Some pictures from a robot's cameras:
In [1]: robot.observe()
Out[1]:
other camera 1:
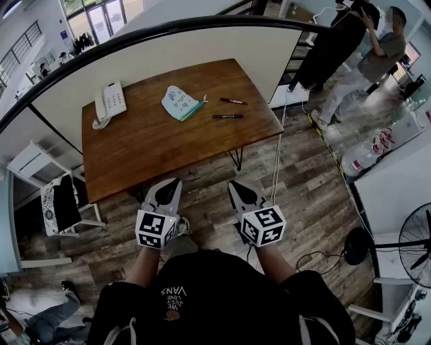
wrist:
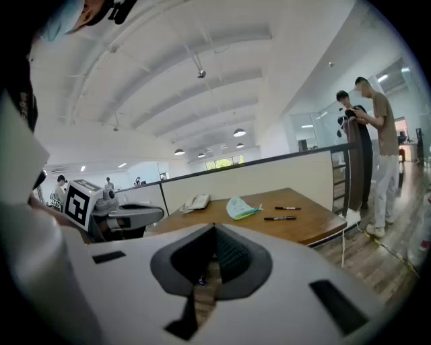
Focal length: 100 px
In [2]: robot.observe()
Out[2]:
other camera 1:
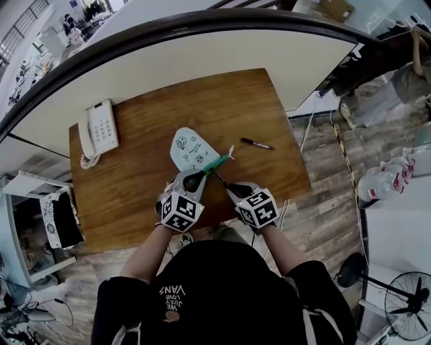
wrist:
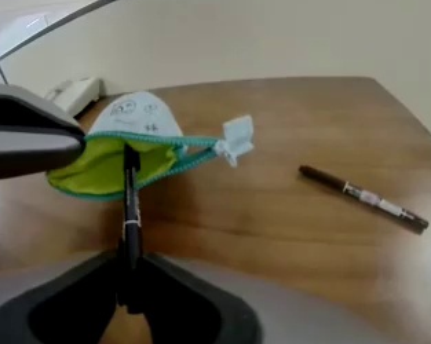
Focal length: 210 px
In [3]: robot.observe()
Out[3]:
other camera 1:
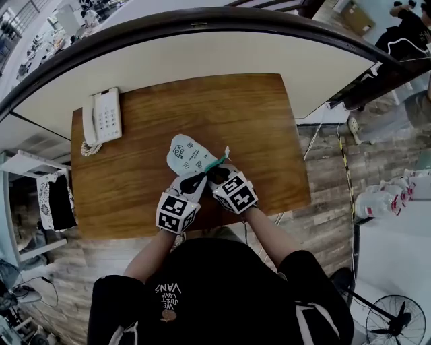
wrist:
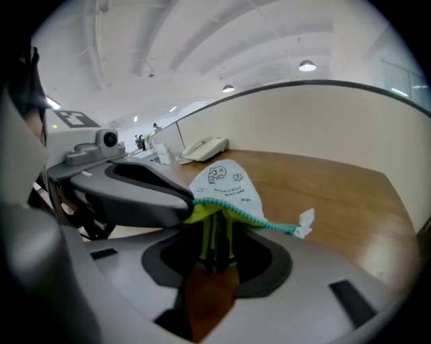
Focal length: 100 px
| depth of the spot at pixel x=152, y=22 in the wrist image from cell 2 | 1.4 ft |
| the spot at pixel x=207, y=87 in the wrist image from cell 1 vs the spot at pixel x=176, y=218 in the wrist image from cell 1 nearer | the spot at pixel x=176, y=218 in the wrist image from cell 1 |
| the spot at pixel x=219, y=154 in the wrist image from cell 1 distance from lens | 18.2 ft |
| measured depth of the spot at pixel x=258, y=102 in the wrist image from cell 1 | 12.1 ft |
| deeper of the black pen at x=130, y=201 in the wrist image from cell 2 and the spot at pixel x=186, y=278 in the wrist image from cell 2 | the black pen at x=130, y=201 in the wrist image from cell 2 |
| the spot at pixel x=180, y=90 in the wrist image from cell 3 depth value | 11.7 ft |
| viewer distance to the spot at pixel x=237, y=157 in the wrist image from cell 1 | 17.6 ft |
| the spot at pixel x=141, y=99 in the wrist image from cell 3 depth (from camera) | 9.3 ft |
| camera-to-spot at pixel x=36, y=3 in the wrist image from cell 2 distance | 8.3 ft |
